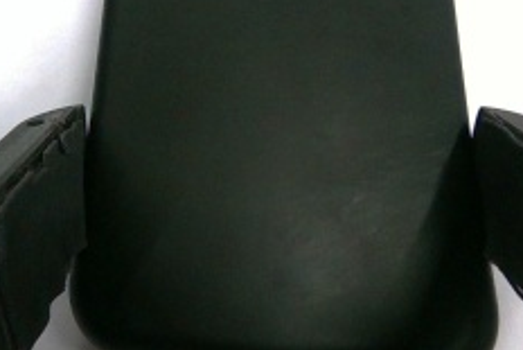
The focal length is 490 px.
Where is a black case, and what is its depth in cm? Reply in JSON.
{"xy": [282, 256], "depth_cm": 7.9}
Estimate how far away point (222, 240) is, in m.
0.08
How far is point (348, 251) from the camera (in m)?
0.08
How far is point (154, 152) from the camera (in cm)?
8.4
